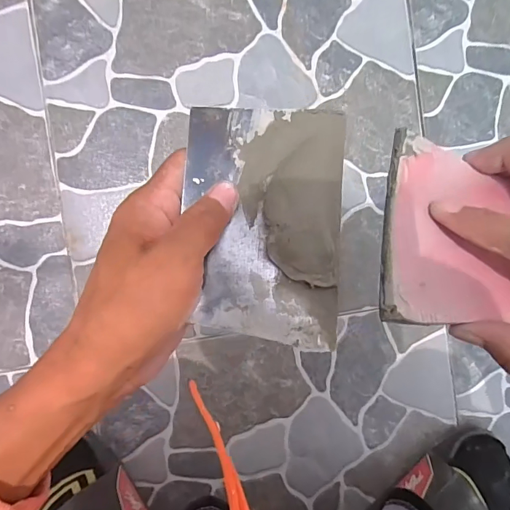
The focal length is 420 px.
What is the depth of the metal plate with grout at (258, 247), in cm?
23.7
